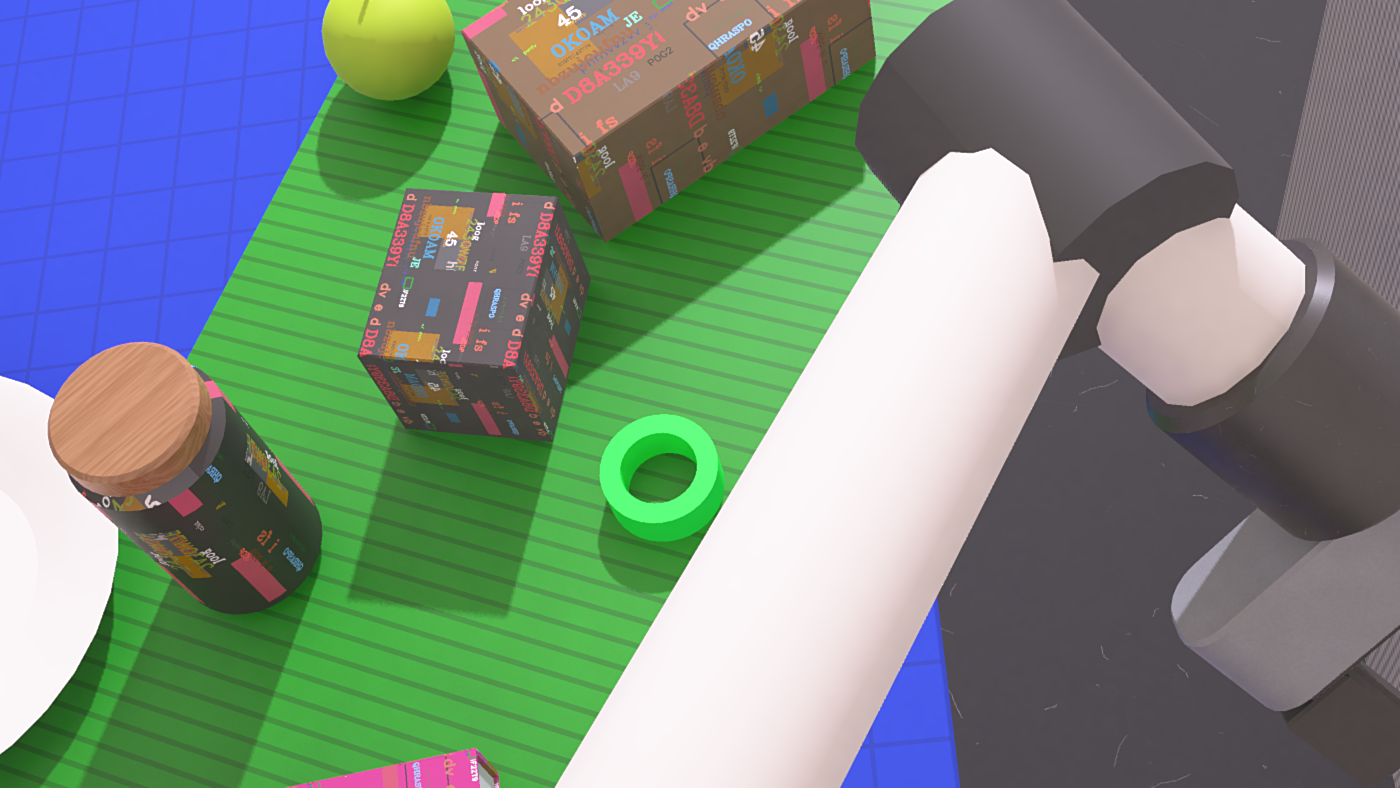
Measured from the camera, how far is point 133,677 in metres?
0.746

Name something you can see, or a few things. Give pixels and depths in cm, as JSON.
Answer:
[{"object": "box", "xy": [477, 314], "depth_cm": 72.3}]

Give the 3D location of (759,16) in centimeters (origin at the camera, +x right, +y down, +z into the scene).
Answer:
(2.5, -16.2, 77.1)

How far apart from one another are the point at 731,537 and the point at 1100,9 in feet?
5.342

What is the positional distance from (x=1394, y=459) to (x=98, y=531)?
1.729 feet

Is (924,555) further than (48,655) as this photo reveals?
No

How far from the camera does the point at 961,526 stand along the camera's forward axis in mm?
397

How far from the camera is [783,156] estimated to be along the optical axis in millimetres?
817

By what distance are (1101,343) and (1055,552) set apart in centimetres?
117.8

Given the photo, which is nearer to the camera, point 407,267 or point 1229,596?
point 1229,596

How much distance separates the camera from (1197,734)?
152.4 cm

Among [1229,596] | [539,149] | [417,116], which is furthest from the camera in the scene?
[417,116]

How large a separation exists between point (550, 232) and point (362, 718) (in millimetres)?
210

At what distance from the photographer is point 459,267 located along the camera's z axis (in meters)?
0.735

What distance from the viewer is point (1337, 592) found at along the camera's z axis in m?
0.498

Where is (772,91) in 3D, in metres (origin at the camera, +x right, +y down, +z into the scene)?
(0.032, -0.135, 0.804)

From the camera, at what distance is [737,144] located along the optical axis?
81.7cm

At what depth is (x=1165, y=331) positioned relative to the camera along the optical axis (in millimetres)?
457
